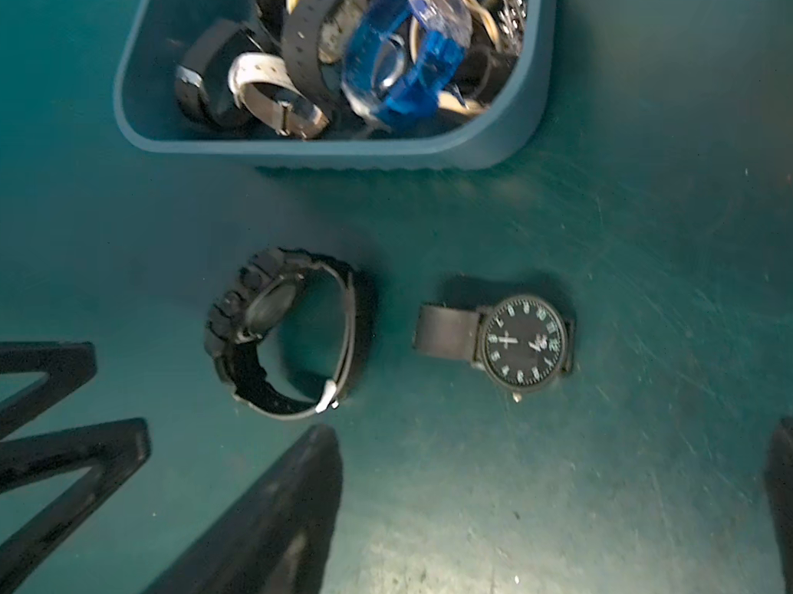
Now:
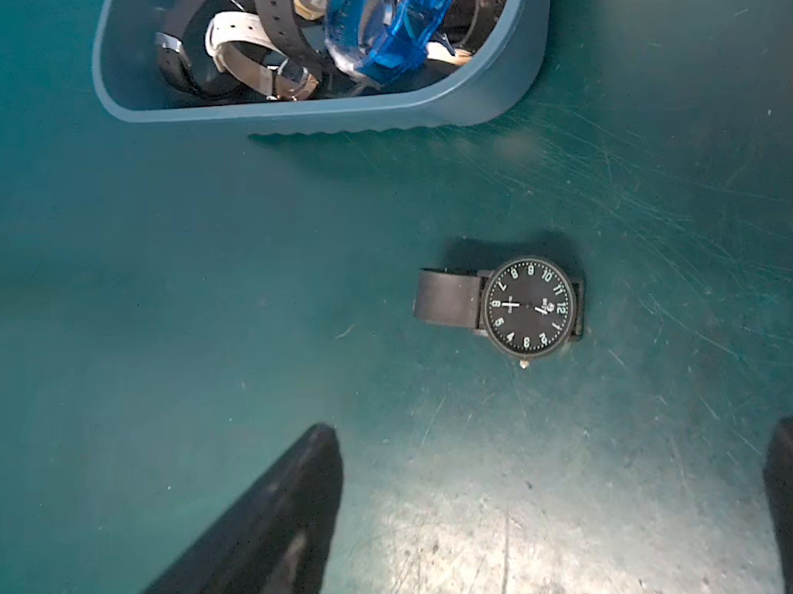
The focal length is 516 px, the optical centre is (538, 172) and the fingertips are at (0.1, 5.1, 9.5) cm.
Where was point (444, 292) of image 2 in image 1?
[444, 325]
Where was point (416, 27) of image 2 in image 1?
[429, 78]
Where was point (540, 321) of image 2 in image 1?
[533, 356]
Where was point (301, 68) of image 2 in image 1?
[313, 106]
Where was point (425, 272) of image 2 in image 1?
[425, 306]
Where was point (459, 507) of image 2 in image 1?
[448, 536]
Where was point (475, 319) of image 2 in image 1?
[472, 352]
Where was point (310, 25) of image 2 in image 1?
[326, 68]
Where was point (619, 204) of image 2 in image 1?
[609, 249]
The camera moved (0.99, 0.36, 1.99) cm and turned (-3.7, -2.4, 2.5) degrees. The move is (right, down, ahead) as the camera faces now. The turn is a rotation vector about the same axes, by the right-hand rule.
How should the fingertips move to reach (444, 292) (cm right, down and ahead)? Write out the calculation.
Match in image 1: (444, 325)
Lens distortion: small
With the camera's turn undone = (444, 325) rotated by (3.7, 2.4, -2.5) degrees = (473, 292)
Parallax in x = 473 - 444 = 29 px
Pixels from centre = 473 - 538 = -65 px
Depth = (focal length × move right - pixels from centre × move ahead) / parallax = (516 × 0.99 - (-65) × 1.99) / 29 = (510.84 - (-129.35)) / 29 = 640.19 / 29 = 22.1 cm
Right of the camera ≈ -4.0 cm
Down from the camera ≈ 4.8 cm
Offset = (right, down, depth) - fingertips = (-4.0, 4.8, 22.1) - (0.1, 5.1, 9.5) = (-4.1, -0.3, 12.6) cm
Between the fingers? no
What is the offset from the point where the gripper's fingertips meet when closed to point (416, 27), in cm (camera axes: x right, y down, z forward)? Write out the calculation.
Match in image 1: (429, 78)
Lens distortion: small
With the camera's turn undone = (429, 78) rotated by (3.7, 2.4, -2.5) degrees = (445, 48)
Parallax in x = 445 - 416 = 29 px
Pixels from centre = 445 - 538 = -93 px
Depth = (focal length × move right - pixels from centre × move ahead) / parallax = (516 × 0.99 - (-93) × 1.99) / 29 = (510.84 - (-185.07)) / 29 = 695.91 / 29 = 24.0 cm
Right of the camera ≈ -5.6 cm
Down from the camera ≈ -6.3 cm
Offset = (right, down, depth) - fingertips = (-5.6, -6.3, 24.0) - (0.1, 5.1, 9.5) = (-5.7, -11.4, 14.5) cm
Between the fingers? no
